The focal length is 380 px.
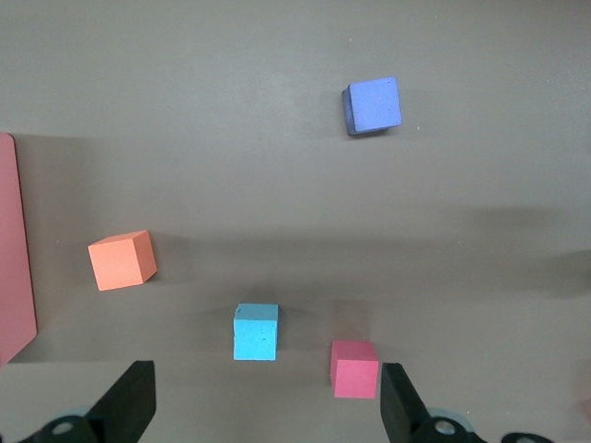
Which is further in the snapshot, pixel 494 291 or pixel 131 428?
pixel 494 291

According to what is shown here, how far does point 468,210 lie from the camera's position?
559mm

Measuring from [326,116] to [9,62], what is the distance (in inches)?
16.84

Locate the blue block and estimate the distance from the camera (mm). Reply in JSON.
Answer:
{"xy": [256, 331], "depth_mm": 511}

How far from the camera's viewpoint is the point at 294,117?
530 millimetres

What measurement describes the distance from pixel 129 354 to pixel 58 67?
1.378ft

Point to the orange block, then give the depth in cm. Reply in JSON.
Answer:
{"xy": [123, 260], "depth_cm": 49.5}

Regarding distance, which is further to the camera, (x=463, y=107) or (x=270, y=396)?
(x=270, y=396)

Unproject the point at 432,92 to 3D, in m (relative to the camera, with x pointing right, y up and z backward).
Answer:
(0.188, 0.178, -0.530)

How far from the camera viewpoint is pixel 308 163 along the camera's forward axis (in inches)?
21.31

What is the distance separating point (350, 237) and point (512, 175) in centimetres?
25.0

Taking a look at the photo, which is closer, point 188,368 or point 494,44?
point 494,44

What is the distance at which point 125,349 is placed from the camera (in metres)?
0.58

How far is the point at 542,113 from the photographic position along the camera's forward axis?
0.54m

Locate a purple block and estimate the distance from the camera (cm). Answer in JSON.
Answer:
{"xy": [373, 106], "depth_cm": 47.6}

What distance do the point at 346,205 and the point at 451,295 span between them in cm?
21.4

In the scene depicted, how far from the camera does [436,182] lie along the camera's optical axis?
0.55 meters

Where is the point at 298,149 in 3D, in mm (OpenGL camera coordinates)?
(4, 100, -537)

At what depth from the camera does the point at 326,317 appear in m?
0.58

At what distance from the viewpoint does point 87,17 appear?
500 millimetres
